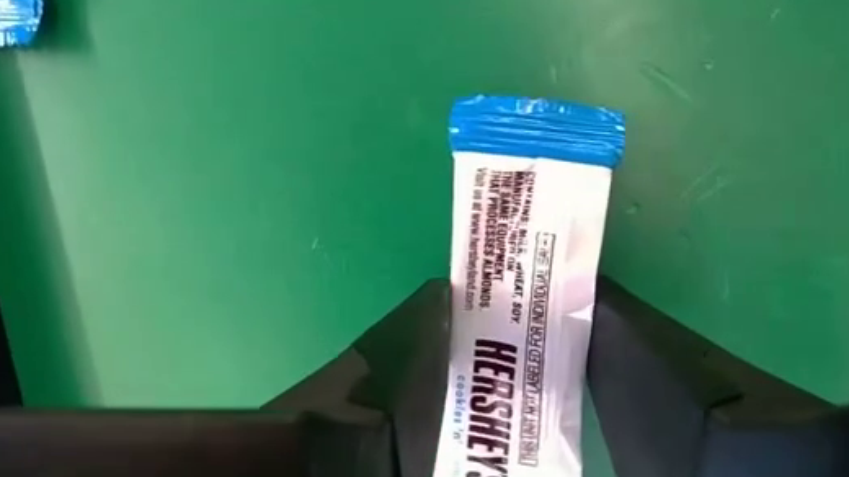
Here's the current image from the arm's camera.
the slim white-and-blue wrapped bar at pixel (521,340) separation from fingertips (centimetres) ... 1.4
